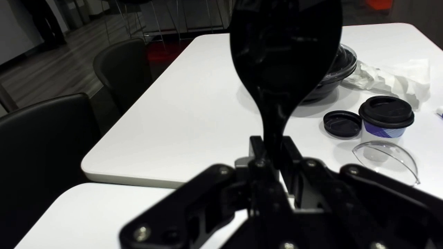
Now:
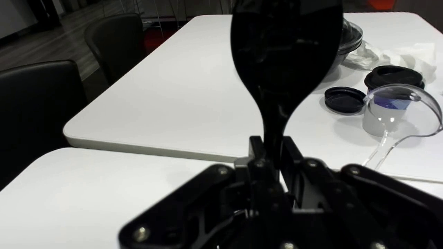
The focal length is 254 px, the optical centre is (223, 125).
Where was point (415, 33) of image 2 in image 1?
[410, 47]
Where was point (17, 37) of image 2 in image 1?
[24, 58]
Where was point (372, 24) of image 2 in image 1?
[368, 37]
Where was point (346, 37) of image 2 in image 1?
[341, 61]
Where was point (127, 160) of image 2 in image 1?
[142, 194]
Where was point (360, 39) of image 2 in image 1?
[355, 64]
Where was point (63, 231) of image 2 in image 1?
out of view
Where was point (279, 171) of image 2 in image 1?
on the gripper
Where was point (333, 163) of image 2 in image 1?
hidden
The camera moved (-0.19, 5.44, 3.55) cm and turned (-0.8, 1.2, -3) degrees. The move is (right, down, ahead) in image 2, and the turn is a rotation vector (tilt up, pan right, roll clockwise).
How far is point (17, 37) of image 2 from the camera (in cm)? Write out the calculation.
Match in image 1: (24, 58)
Lens distortion: small
With the camera's turn undone = (24, 58) rotated by (0.8, -1.2, 3) degrees = (18, 42)
Shift in y = 42 − 37 = 5 px, too small to triangulate
Estimated depth ≈ 363.8 cm
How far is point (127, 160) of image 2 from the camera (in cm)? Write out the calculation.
Match in image 1: (142, 194)
Lens distortion: small
With the camera's turn undone = (142, 194) rotated by (0.8, -1.2, 3) degrees = (133, 186)
Shift in y = 186 − 160 = 26 px
Pixels from centre = 186 − 125 = 61 px
Depth = (focal length × move down − pixels from centre × move ahead) / shift = (254 × 5.44 − 61 × 3.55) / 26 = (1381.76 − 216.55) / 26 = 1165.21 / 26 = 44.8 cm
